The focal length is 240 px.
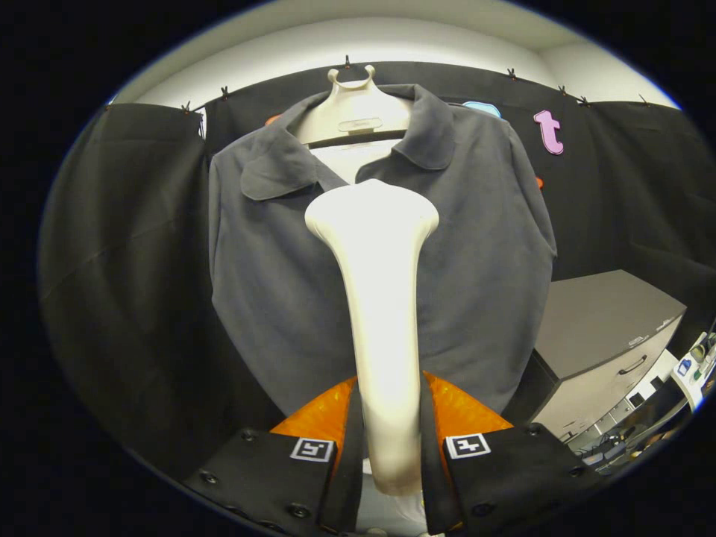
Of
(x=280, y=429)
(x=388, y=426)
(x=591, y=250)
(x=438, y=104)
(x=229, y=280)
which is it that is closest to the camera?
(x=280, y=429)

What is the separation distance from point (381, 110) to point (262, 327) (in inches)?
13.82

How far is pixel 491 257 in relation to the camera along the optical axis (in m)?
0.264

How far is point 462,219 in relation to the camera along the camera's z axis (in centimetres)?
25.6

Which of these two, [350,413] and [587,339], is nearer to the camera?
[350,413]

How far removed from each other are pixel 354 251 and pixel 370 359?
64 millimetres

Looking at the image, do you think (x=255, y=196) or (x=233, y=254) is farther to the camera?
(x=233, y=254)

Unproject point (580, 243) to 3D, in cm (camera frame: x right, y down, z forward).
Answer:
(124.9, -17.8, 91.0)

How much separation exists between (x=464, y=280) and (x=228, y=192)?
0.328 m

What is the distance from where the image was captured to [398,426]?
97 millimetres

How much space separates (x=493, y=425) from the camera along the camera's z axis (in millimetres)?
65

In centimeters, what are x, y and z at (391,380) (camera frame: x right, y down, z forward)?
(1.5, 6.3, 10.6)

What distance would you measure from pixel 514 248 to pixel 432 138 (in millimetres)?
187

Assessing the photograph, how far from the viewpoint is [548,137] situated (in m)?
0.734

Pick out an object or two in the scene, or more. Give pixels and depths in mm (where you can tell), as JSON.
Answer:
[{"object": "dark grey collared shirt", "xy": [482, 268], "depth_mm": 267}, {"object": "white garment steamer", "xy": [380, 299], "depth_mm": 117}, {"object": "cream hanger", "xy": [352, 112]}]

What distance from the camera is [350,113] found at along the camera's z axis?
0.780ft

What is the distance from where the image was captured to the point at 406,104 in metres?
0.229

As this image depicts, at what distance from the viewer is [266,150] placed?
24.0 cm
